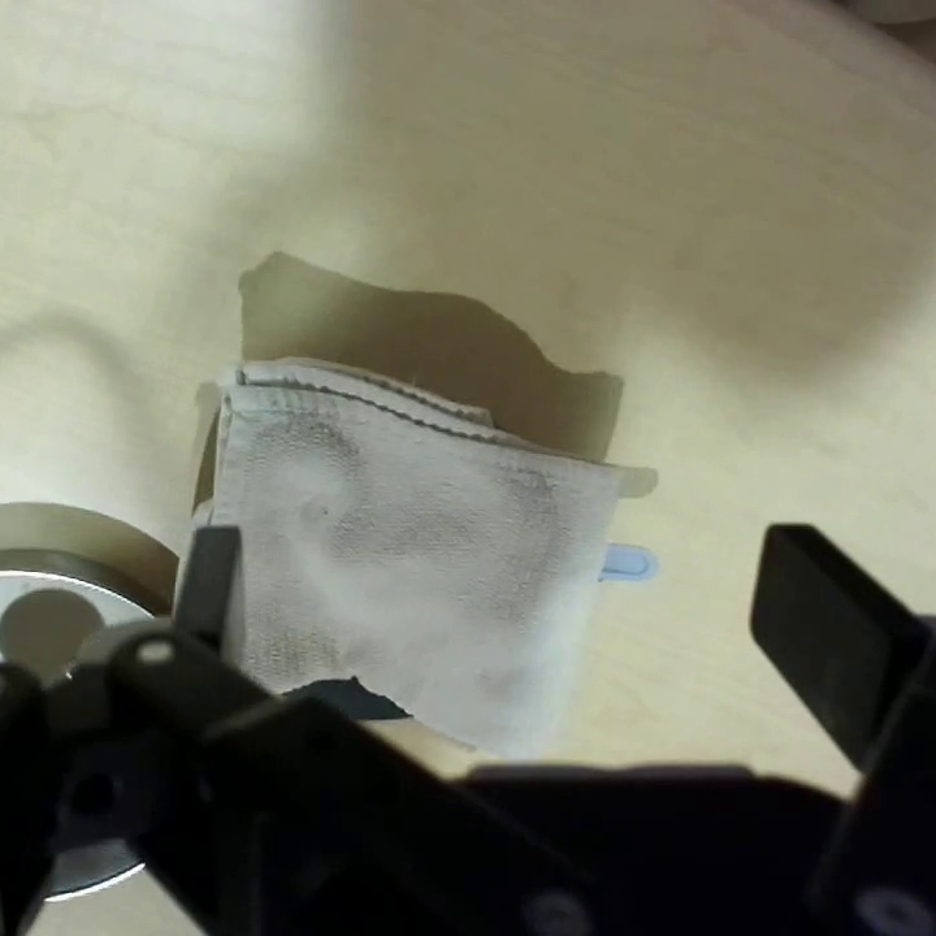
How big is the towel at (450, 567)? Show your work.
Real span ≈ 19.7 cm
Edge pixels: (210, 501), (594, 607)
Apparent span = sqrt((594 - 210)^2 + (607 - 501)^2) = 398 px
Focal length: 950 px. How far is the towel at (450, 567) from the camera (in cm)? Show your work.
Distance = focal length * real span / apparent span = 950 * 19.7 / 398 = 47.0 cm
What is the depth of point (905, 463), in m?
0.55
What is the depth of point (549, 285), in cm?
47.6
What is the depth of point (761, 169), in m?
0.47
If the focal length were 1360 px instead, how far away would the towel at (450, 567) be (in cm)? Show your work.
Distance = focal length * real span / apparent span = 1360 * 19.7 / 398 = 67.3 cm
